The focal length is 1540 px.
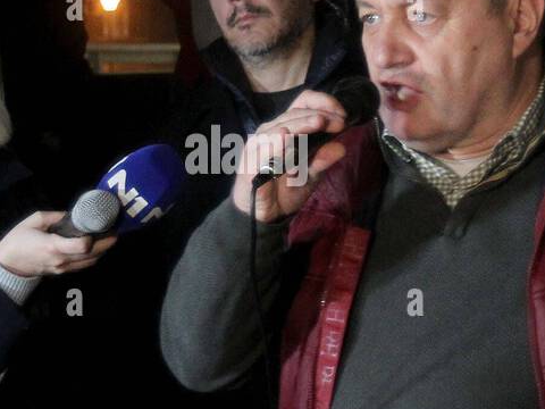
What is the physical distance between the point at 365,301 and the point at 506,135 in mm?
304

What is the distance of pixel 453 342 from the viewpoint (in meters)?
2.06

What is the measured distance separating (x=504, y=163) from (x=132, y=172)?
20.3 inches

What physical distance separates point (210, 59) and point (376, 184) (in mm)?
988

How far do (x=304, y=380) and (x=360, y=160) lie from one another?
0.33 m

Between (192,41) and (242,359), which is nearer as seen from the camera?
(242,359)

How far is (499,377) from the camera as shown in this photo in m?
2.03

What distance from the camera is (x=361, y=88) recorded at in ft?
6.83

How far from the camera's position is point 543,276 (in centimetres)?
204

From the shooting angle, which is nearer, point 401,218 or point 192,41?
point 401,218

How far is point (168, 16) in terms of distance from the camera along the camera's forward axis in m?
7.00

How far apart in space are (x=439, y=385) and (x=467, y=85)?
1.36 ft

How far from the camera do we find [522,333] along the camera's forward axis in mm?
2042

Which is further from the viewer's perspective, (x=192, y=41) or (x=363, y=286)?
(x=192, y=41)

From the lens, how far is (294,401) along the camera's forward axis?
214cm

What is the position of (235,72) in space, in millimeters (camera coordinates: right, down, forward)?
(-74, -265, 3086)

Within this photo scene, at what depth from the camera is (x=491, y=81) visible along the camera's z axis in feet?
7.00

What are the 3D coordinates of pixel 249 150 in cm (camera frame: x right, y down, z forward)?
(-3, -7, 200)

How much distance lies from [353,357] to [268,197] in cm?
26

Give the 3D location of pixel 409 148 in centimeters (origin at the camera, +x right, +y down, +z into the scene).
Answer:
(19, -8, 218)

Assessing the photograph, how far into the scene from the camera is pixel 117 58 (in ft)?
22.8
